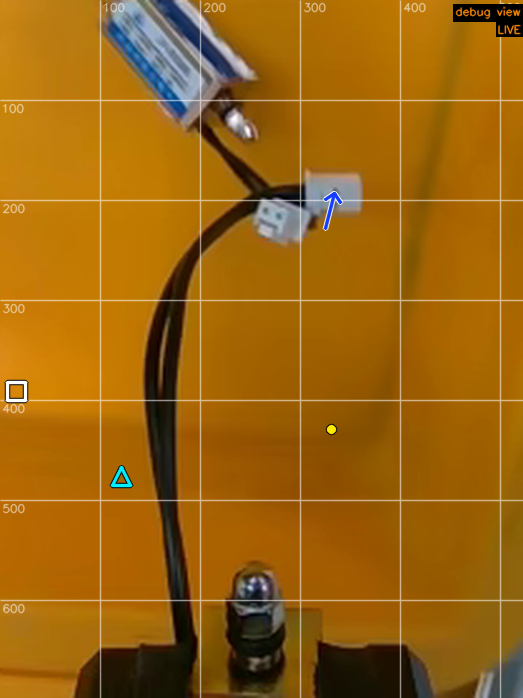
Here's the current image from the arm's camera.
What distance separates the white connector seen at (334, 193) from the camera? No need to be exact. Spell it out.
Two hundred twenty-five millimetres.
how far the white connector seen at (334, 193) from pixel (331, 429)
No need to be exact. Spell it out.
Sixty-four millimetres.
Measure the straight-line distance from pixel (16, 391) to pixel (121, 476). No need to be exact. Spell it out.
Thirty-five millimetres.
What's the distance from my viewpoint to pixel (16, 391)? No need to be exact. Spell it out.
Two hundred forty-four millimetres.
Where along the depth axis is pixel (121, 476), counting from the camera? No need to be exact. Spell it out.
Two hundred thirty-four millimetres.
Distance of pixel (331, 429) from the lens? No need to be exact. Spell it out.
Two hundred fifty-seven millimetres.
